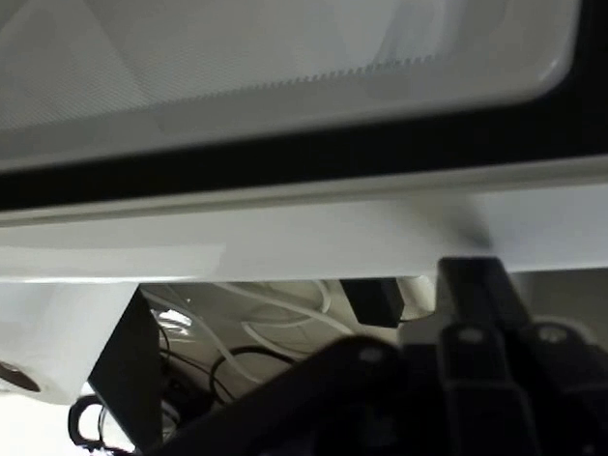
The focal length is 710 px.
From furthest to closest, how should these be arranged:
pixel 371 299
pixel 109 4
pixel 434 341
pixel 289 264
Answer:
pixel 371 299 → pixel 109 4 → pixel 289 264 → pixel 434 341

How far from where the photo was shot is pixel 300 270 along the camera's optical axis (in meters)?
0.203

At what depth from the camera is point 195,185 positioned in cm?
19.3

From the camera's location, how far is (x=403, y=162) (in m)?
0.163

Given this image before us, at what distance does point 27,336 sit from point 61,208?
204 mm

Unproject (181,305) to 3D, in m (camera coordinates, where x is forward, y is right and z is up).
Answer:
(0.923, -0.157, -0.101)

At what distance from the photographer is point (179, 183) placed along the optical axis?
0.653 ft

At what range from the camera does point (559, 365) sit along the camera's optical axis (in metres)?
0.116

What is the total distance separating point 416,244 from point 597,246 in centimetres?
4.2

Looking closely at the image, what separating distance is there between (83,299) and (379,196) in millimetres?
303

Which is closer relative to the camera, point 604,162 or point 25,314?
point 604,162

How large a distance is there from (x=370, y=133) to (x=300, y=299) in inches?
24.79

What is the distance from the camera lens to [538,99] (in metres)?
0.157

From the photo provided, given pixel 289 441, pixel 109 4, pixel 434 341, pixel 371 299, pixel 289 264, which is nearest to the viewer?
pixel 289 441

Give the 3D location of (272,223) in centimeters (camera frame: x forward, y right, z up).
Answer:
(18.4, -0.8, 0.1)

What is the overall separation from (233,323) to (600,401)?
0.814m

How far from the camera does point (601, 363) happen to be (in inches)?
4.64

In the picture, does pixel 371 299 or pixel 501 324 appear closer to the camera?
pixel 501 324

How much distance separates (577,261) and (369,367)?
7.4 cm

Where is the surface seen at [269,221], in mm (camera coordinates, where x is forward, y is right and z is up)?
(183, -9, 2)

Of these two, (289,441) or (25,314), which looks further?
(25,314)

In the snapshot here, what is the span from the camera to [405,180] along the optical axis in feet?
0.522

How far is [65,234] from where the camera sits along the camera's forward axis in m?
0.223
